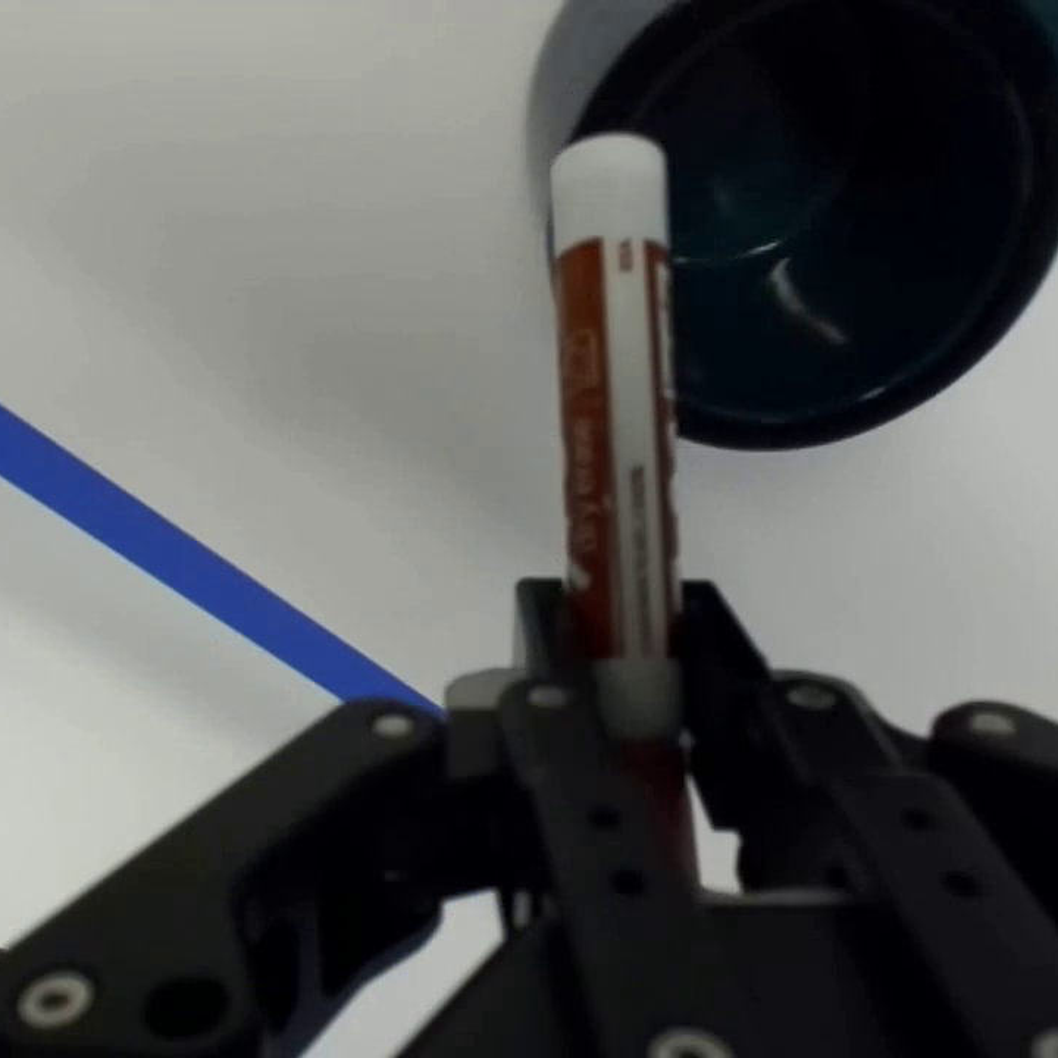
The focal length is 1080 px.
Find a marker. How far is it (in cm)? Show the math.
Pixel: (607, 171)
Edges: (566, 492), (670, 489)
Size in the image = √((670 − 566)² + (492 − 489)²) = 104 px
Actual size ≈ 1.5 cm
Depth = focal length × actual size ÷ size in the image = 1080 × 1.5 ÷ 104 = 15.6 cm
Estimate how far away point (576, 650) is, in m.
0.143
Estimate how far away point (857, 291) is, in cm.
26.1
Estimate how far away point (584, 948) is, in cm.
8.0
